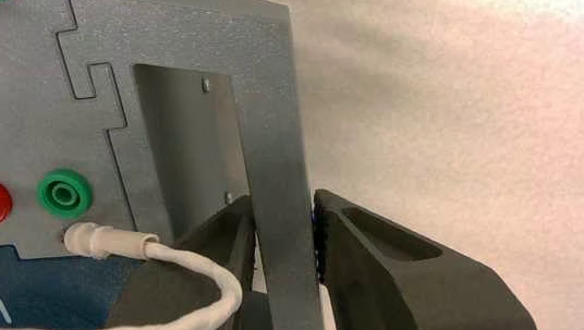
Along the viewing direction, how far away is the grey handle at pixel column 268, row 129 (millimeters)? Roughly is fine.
114 millimeters
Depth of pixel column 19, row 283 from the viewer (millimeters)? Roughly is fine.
138 millimeters
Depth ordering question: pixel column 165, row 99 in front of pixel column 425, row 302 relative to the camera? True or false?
false
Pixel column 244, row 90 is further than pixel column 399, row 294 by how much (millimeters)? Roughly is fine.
30 millimeters
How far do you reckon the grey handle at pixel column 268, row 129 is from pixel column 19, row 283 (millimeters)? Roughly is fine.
93 millimeters
